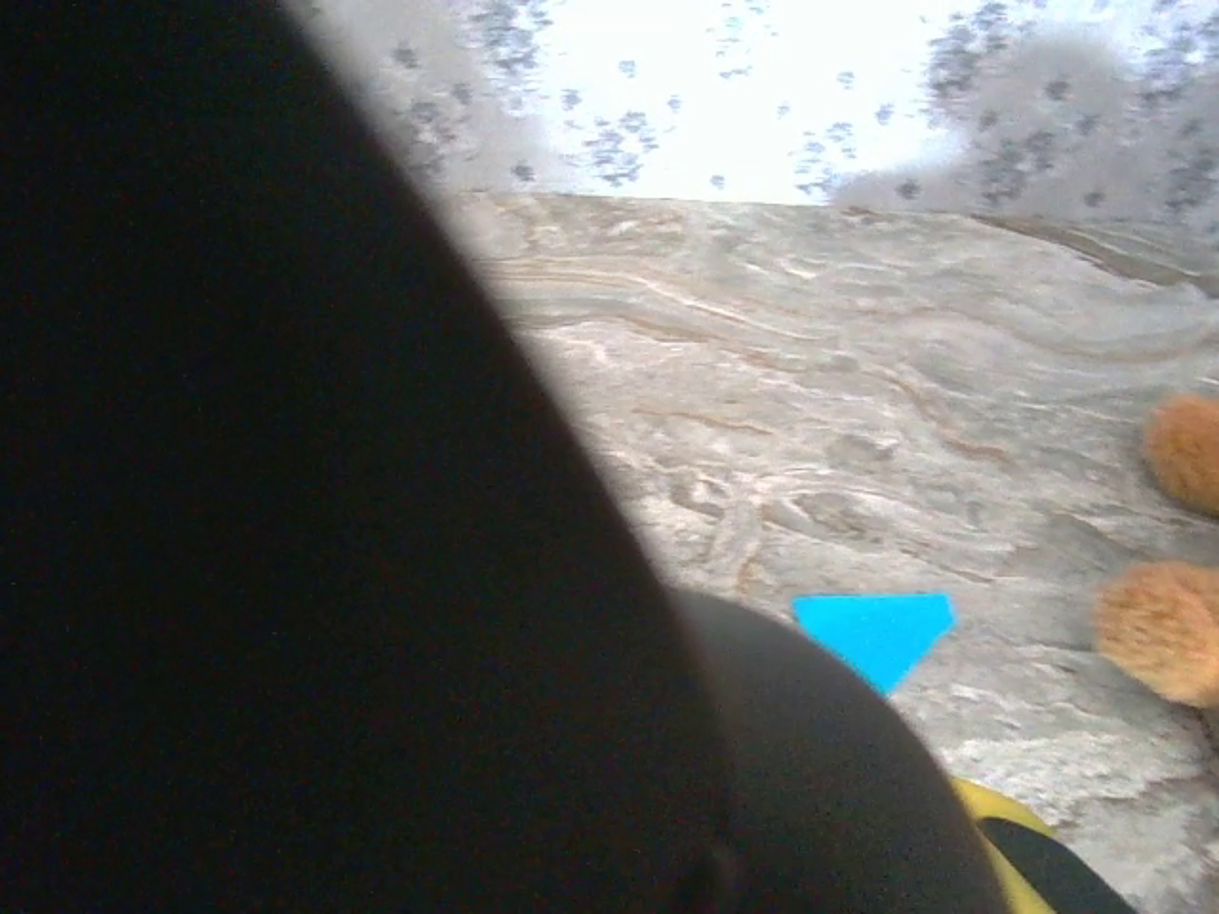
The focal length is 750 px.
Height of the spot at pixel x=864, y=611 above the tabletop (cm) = 0.0
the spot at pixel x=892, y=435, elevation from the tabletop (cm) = 0.0
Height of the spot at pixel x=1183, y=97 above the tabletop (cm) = 7.7
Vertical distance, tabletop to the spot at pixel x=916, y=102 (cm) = 6.7
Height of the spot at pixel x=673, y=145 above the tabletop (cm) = 3.5
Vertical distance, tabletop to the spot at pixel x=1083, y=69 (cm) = 9.0
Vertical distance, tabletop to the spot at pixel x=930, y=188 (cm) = 1.6
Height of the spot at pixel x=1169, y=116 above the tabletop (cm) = 6.6
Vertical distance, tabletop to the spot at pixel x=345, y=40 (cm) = 8.5
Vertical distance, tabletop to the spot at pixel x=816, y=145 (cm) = 3.9
